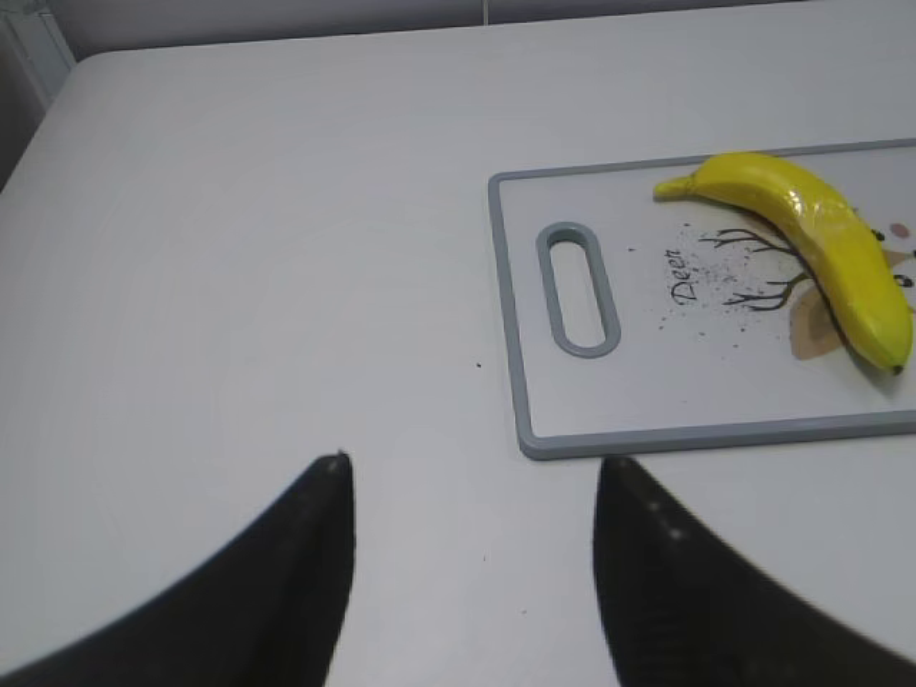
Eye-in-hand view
In this wrist-cam shot, is the cutting board at <687, 431> on the left or the right side of the fingers?
right
Report the distance the cutting board at <687, 431> lies ahead of the fingertips along the gripper's heading.
0.229 m
